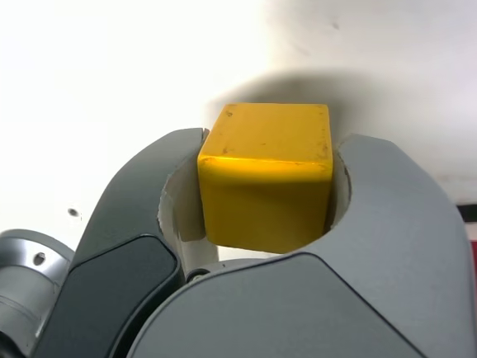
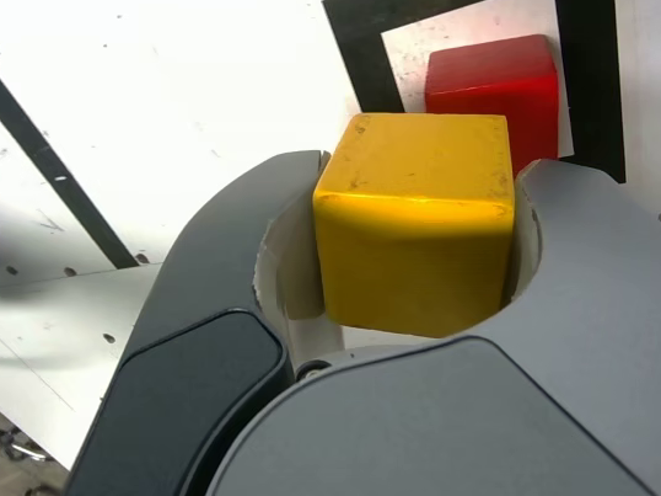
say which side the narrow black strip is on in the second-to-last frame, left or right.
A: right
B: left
A
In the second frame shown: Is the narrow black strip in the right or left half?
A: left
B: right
A
